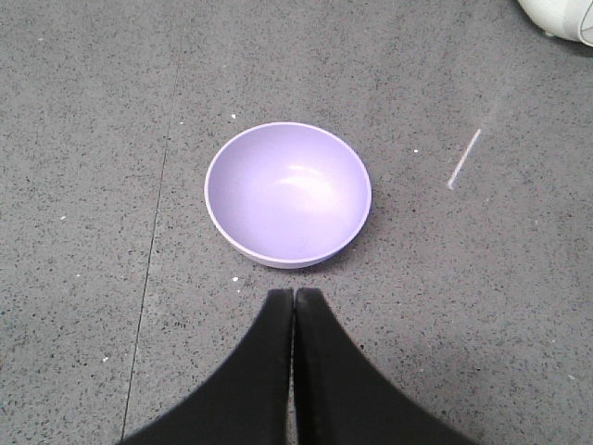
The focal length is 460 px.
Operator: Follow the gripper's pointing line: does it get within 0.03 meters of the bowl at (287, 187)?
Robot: no
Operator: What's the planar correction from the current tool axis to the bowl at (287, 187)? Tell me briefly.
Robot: Move 0.004 meters left and 0.061 meters down.
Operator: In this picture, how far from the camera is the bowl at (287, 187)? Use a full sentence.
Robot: The distance between the camera and the bowl at (287, 187) comes out to 0.415 meters.
